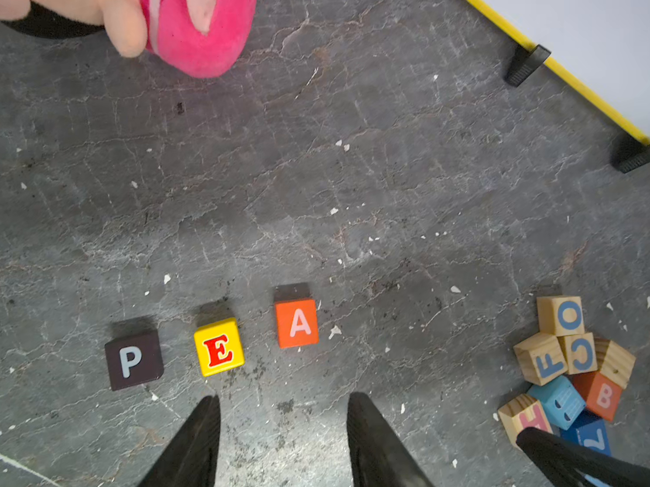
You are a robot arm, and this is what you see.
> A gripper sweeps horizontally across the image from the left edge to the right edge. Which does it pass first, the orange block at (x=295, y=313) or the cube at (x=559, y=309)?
the orange block
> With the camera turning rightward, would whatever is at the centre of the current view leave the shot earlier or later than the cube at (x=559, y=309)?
earlier
